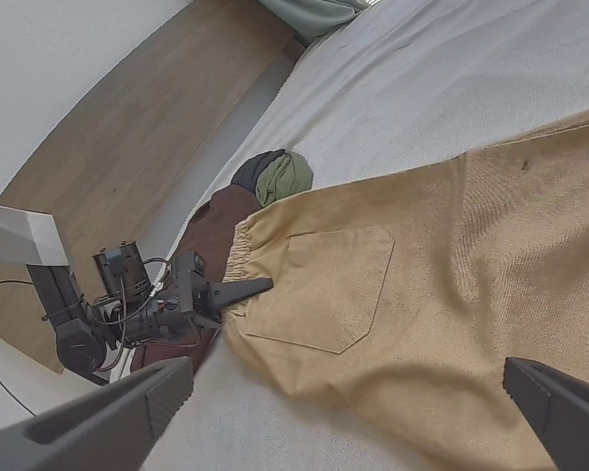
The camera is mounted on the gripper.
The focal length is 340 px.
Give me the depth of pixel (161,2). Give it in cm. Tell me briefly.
The camera is 105.8 centimetres from pixel (161,2).
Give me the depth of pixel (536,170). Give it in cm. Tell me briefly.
The camera is 20.1 centimetres from pixel (536,170).
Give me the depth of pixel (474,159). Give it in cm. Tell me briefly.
The camera is 23.6 centimetres from pixel (474,159).
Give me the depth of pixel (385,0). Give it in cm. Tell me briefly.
The camera is 94.6 centimetres from pixel (385,0).
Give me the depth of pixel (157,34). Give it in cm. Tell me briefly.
The camera is 102.0 centimetres from pixel (157,34).
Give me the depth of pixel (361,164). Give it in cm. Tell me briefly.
The camera is 44.2 centimetres from pixel (361,164).
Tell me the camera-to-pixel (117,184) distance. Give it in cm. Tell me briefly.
93.7 centimetres, roughly.
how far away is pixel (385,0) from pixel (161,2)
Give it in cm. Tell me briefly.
About 83.0 centimetres apart.
